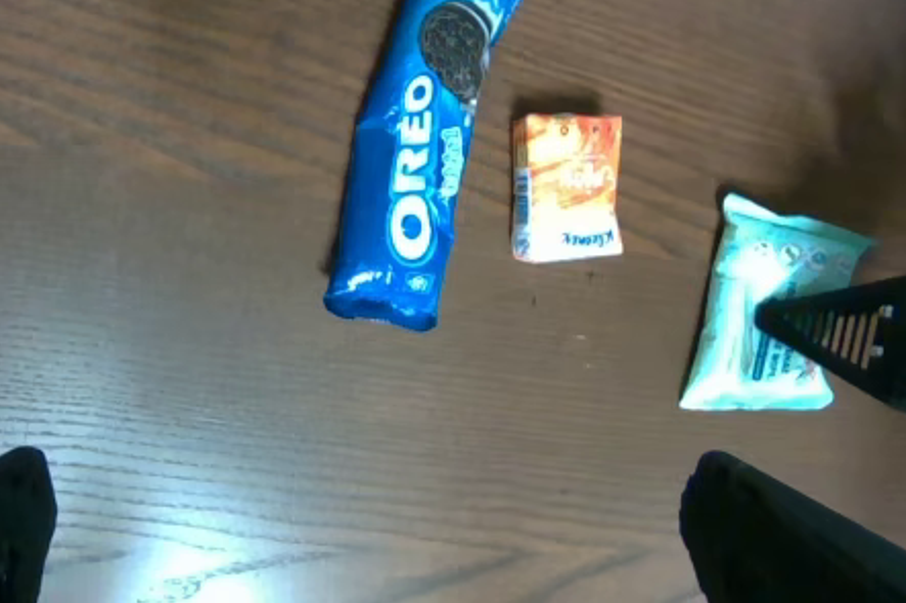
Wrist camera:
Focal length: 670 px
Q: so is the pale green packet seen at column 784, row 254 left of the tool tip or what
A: no
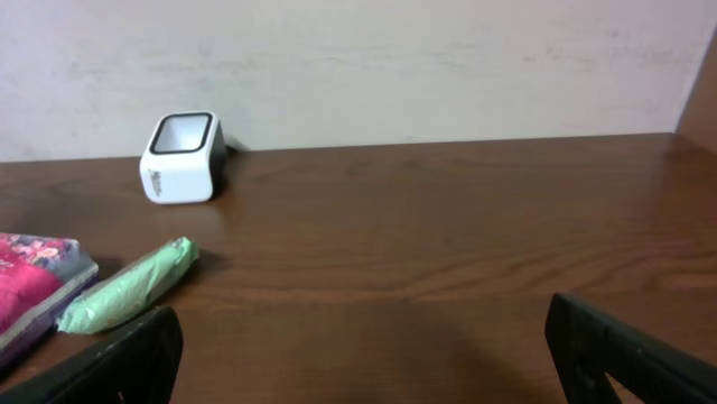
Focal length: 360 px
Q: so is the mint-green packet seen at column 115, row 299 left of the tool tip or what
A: yes
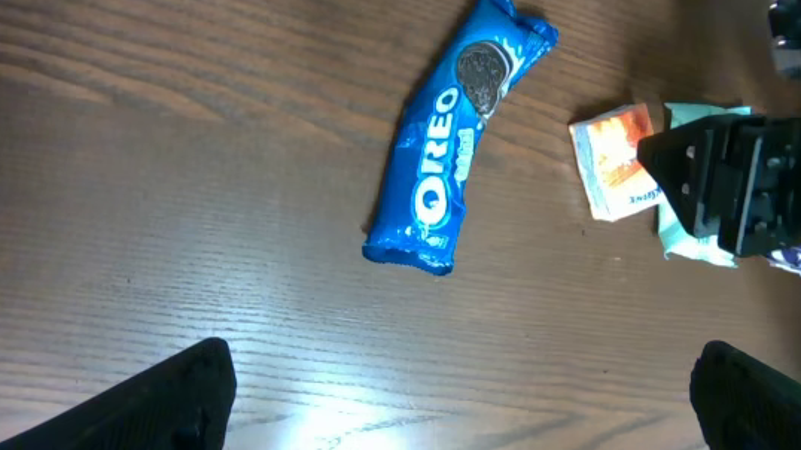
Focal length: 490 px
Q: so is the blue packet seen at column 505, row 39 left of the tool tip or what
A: no
